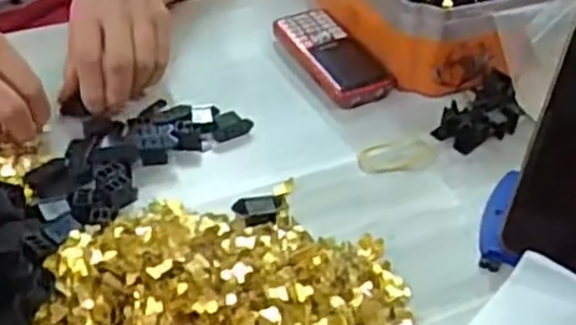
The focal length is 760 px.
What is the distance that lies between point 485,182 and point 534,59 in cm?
9.8

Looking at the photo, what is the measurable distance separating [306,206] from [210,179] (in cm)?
7.1

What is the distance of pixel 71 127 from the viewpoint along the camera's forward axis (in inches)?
21.89

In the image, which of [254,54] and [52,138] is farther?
[254,54]

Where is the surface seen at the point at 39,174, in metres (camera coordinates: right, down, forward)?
(-0.167, 0.008, 0.511)

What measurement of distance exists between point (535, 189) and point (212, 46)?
0.307m

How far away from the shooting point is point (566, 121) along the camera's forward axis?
0.452 m

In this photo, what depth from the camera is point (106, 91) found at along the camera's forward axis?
55.8cm

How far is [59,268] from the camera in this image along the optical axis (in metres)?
0.428

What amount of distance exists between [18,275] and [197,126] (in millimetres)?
191

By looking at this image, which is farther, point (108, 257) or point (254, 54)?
point (254, 54)

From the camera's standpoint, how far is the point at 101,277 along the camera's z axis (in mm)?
424

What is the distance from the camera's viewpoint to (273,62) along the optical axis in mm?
638

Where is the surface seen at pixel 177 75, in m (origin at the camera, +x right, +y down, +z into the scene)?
(-0.090, -0.071, 0.618)

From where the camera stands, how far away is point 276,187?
52.4cm

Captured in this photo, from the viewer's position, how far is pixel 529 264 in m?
0.462

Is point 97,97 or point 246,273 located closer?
point 246,273

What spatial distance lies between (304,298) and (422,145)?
0.677 ft

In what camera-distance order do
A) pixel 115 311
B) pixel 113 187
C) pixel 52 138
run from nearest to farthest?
pixel 115 311
pixel 113 187
pixel 52 138

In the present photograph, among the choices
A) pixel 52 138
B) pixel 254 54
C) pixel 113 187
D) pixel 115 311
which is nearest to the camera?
pixel 115 311

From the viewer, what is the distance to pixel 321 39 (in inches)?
25.21

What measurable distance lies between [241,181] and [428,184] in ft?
0.429

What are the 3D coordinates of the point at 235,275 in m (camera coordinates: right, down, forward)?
(-0.029, 0.062, 0.423)
